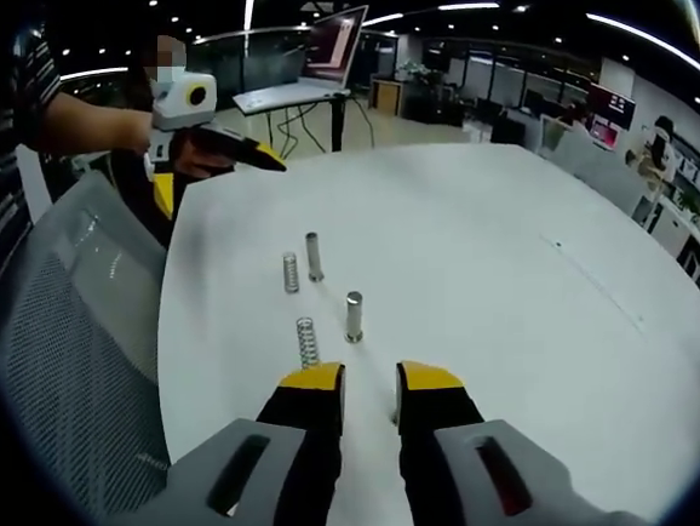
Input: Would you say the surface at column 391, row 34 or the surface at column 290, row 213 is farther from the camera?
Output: the surface at column 391, row 34
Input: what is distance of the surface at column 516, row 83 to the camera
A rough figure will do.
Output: 305 centimeters
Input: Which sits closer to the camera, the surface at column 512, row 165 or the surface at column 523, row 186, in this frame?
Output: the surface at column 523, row 186
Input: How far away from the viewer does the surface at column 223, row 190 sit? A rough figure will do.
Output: 45 centimeters
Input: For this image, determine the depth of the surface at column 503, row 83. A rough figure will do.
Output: 327 centimeters
